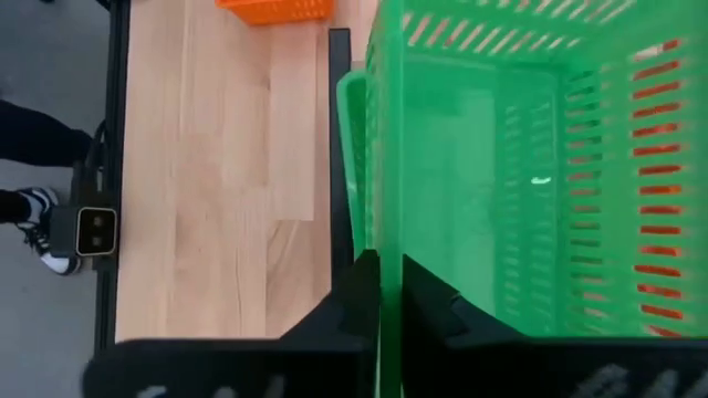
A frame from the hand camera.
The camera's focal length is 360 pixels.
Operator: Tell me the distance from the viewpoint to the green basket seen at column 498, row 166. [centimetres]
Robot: The z-distance from the camera to the green basket seen at column 498, row 166 is 20.3 cm.
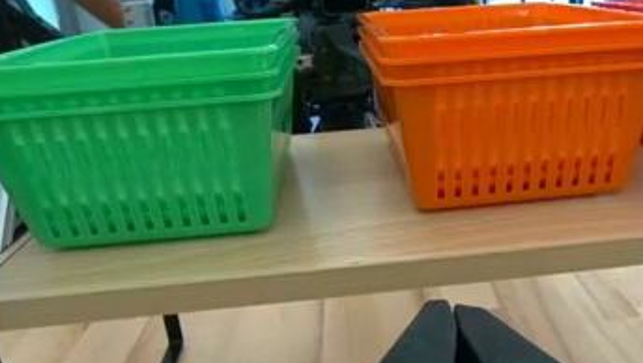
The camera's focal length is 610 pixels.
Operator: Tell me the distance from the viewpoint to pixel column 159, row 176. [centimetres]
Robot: The z-distance from the camera to pixel column 159, row 176 is 23.5 cm.
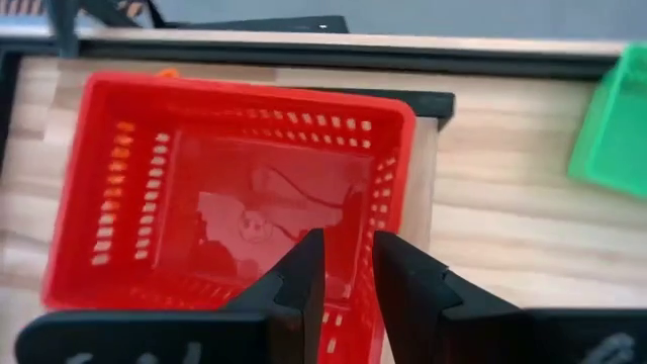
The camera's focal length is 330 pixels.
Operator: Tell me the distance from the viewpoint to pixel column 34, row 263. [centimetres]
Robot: The z-distance from the camera to pixel column 34, row 263 is 39.8 cm.
